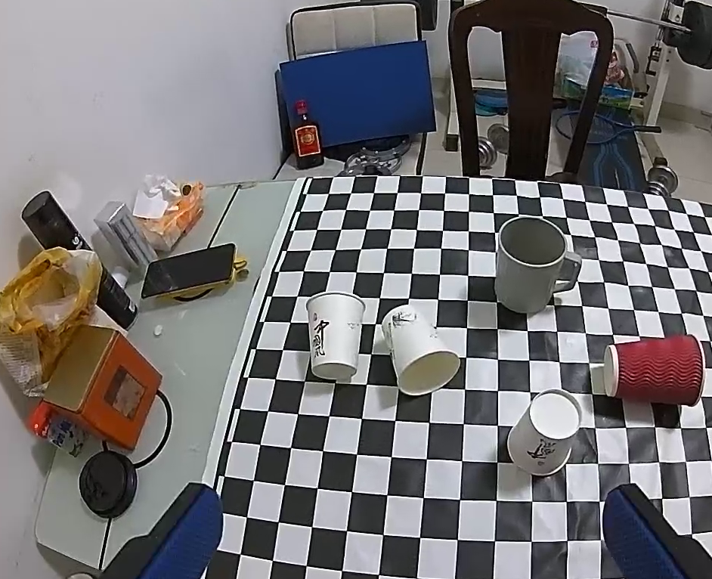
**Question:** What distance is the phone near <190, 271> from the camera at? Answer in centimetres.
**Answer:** It's 71.4 cm away.

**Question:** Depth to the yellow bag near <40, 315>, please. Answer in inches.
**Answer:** Estimated at 18.8 in.

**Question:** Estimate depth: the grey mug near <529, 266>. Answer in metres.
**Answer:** Somewhere near 0.515 m.

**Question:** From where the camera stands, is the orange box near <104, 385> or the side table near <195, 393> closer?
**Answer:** That would be the orange box.

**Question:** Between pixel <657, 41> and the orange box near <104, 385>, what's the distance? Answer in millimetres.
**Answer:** ~2479 mm

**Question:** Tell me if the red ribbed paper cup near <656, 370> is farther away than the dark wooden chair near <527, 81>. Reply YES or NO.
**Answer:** NO

